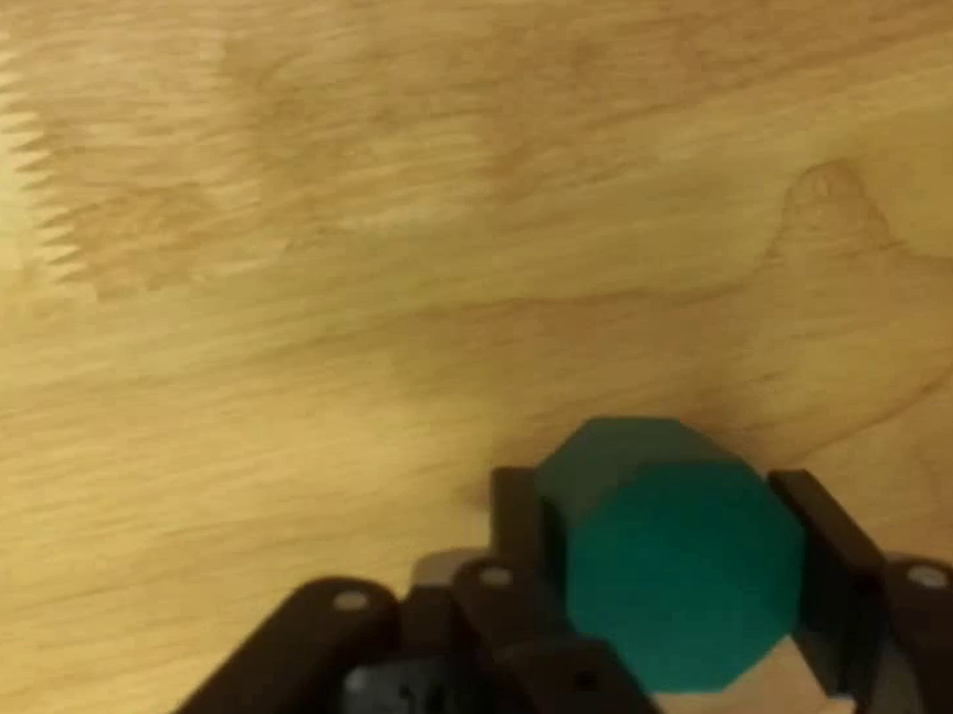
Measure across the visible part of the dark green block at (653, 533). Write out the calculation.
Real size ~ 5.0 cm
Endpoints: (572, 436), (760, 661)
Size in the image = sqrt((760 - 572)**2 + (661 - 436)**2) = 293 px
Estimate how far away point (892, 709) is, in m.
0.110
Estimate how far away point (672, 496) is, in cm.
14.8
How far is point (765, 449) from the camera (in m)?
0.183
